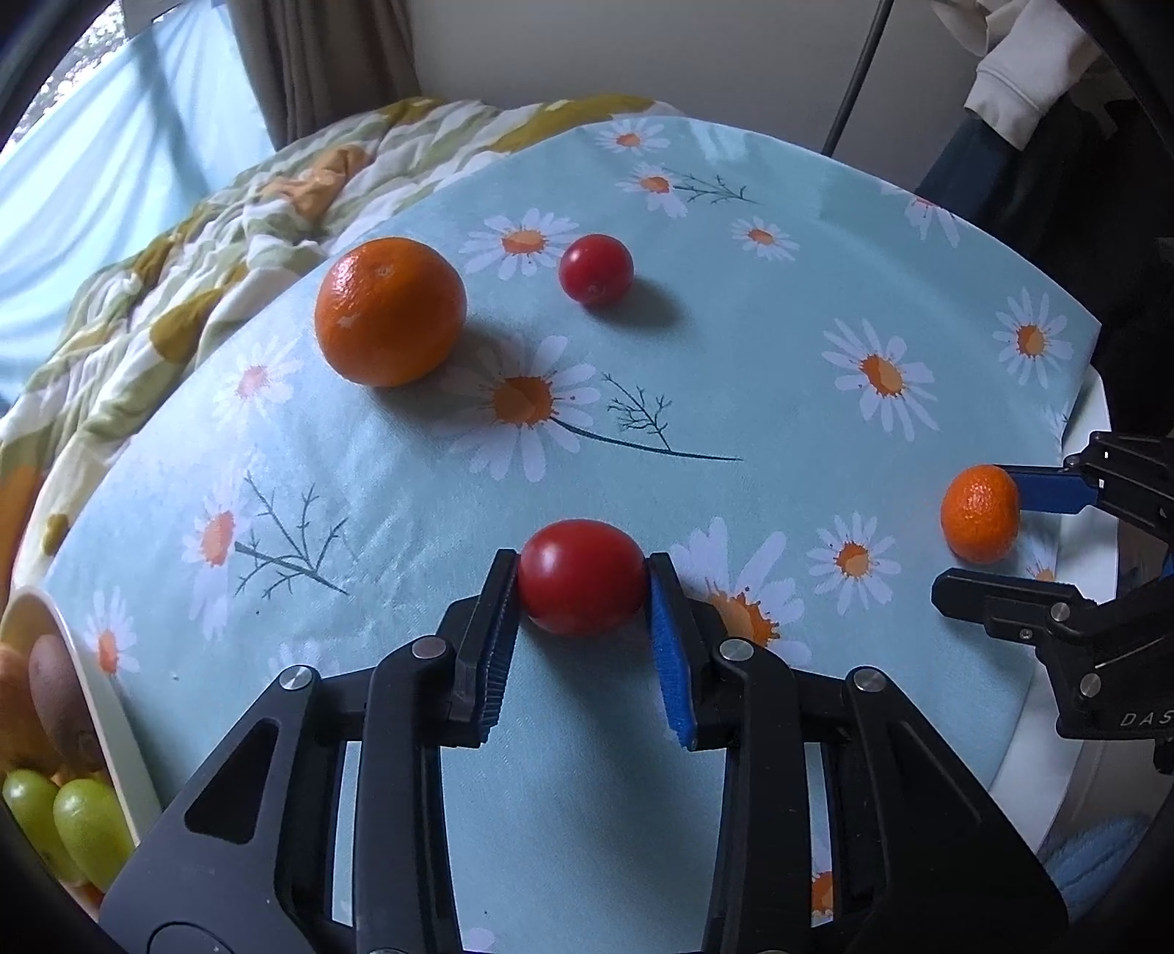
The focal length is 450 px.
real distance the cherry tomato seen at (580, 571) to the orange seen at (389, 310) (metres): 0.10
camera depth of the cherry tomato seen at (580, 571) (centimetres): 10
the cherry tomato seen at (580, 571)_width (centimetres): 3
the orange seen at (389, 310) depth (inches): 5
